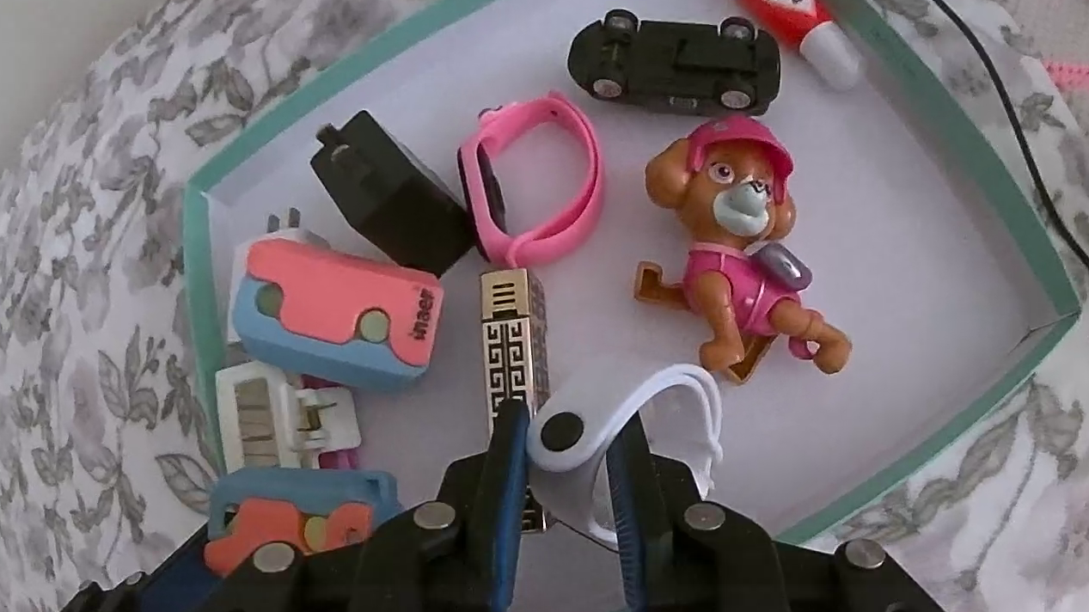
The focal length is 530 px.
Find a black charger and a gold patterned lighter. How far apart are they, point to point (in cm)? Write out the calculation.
Black charger: at (388, 195), depth ≈ 14.4 cm
Gold patterned lighter: at (513, 342), depth ≈ 15.3 cm
Gap in the image plane ≈ 5.5 cm
Depth gap = 15.3 - 14.4 = 0.9 cm
Straight-line distance = sqrt(gap in the image plane^2 + depth gap^2) = sqrt(5.5^2 + 0.9^2) = 5.6 cm
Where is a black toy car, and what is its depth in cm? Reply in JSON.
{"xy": [676, 67], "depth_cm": 16.5}
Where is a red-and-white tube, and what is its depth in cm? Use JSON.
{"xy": [788, 11], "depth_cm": 16.9}
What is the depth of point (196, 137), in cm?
25.3
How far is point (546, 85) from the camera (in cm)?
20.2
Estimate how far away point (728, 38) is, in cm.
16.5
